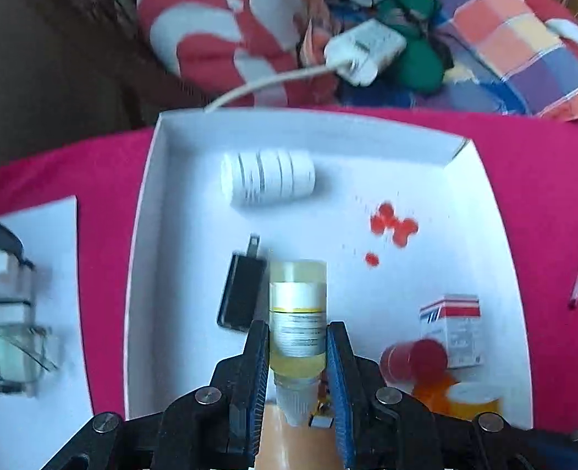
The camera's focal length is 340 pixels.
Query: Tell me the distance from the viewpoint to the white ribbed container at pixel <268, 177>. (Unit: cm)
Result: 21.3 cm.
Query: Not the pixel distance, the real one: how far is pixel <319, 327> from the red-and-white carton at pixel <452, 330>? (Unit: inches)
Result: 5.0 in.
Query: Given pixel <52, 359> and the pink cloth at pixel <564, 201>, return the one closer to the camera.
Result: Pixel <52, 359>.
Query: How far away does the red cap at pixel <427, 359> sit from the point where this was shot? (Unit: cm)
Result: 17.3 cm.
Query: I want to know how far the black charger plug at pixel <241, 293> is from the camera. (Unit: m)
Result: 0.192 m.
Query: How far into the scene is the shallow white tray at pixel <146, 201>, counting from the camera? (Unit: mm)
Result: 192 mm.
